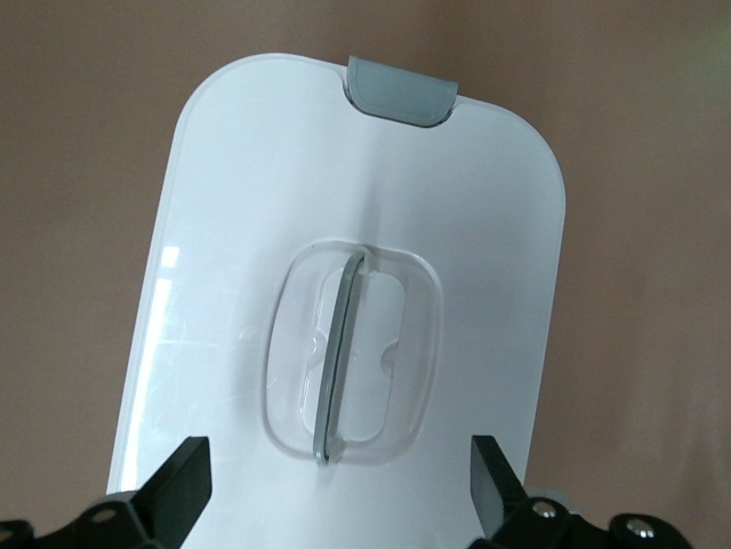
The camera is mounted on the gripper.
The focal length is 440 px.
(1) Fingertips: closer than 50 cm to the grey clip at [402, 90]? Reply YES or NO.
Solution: YES.
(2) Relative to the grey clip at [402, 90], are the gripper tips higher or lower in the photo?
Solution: Lower.
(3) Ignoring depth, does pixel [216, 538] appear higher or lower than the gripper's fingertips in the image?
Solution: Lower.
